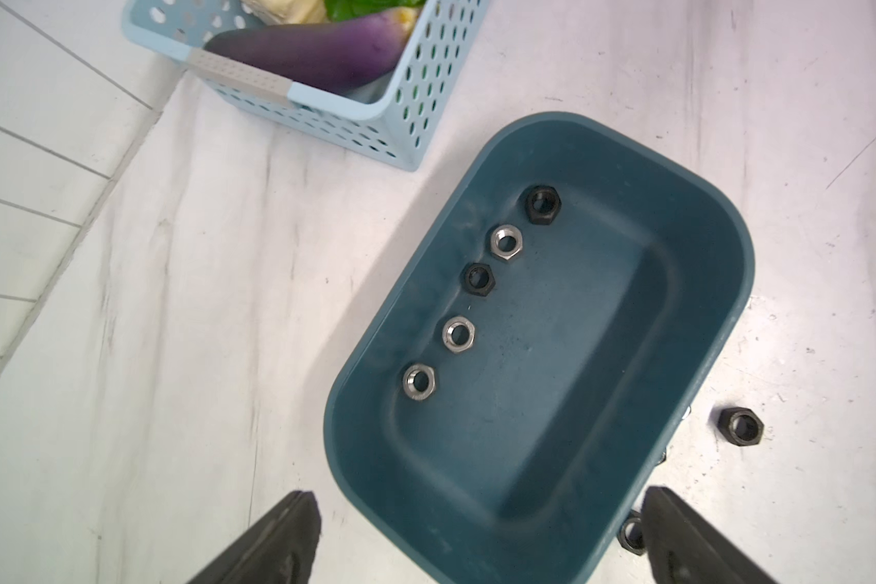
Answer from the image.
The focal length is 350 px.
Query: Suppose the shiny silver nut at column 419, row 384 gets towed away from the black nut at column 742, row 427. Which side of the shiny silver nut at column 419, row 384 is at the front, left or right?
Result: left
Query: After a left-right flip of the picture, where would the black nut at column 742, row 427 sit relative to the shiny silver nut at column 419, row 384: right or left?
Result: left
